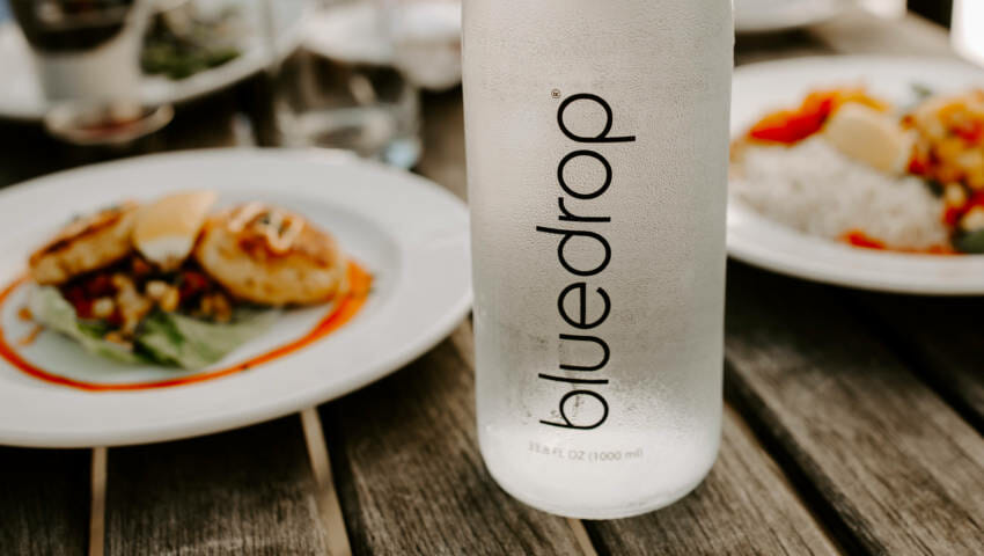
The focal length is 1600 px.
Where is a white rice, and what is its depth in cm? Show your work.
Pixel: (839, 197)
Opposite edges: (742, 169), (944, 225)
Apparent span = sqrt((944 - 742)^2 + (225 - 169)^2) = 210 px
True span: about 11.5 cm
Distance = focal length * true span / apparent span = 1600 * 11.5 / 210 = 87.6 cm
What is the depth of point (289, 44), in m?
1.05
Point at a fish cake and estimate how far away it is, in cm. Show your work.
Pixel: (271, 256)
Opposite edges: (200, 238), (344, 277)
Apparent span = sqrt((344 - 200)^2 + (277 - 238)^2) = 149 px
True span: about 7.3 cm
Distance = focal length * true span / apparent span = 1600 * 7.3 / 149 = 78.4 cm
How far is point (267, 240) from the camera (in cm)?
79.4
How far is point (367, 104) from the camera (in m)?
1.03
